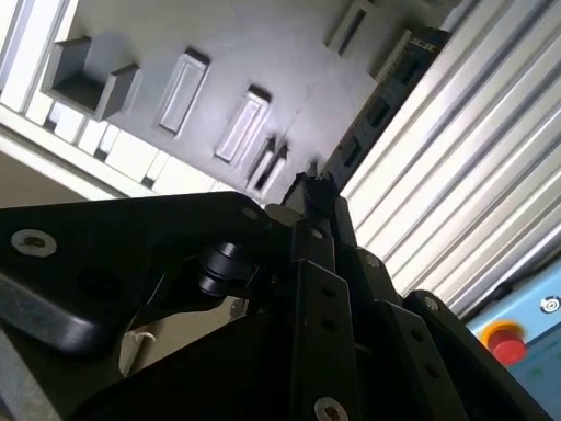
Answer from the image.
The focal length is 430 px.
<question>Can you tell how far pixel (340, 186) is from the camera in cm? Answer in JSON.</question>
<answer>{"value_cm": 15.2}</answer>
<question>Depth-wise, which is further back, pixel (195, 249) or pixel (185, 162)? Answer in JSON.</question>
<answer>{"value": "pixel (185, 162)"}</answer>
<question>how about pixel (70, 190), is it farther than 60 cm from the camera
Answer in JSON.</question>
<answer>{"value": false}</answer>
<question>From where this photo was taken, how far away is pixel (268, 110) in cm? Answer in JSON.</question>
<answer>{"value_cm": 30.7}</answer>
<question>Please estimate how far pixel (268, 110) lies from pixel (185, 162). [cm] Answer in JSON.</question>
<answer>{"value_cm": 7.4}</answer>
